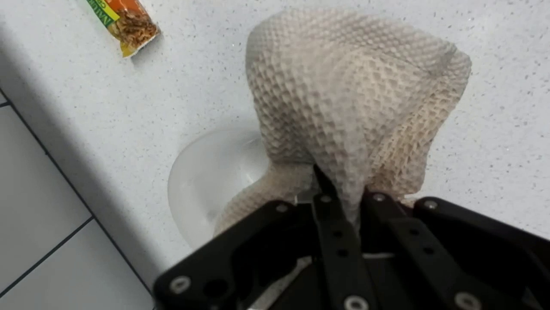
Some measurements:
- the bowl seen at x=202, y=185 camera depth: 0.414 metres
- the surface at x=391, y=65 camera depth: 0.147 metres
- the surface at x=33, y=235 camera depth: 0.426 metres
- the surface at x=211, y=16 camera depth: 0.332 metres
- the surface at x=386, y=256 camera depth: 0.099 metres
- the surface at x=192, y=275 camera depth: 0.088 metres
